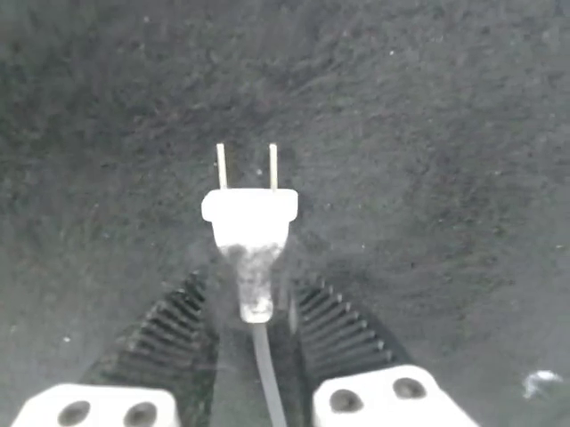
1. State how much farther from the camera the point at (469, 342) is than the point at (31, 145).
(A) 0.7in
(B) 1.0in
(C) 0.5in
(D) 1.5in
(D) 1.5in
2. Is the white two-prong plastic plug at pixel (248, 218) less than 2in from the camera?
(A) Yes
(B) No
(B) No
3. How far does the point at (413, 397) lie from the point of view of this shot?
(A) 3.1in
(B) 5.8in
(A) 3.1in
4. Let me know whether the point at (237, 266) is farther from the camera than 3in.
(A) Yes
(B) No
(A) Yes
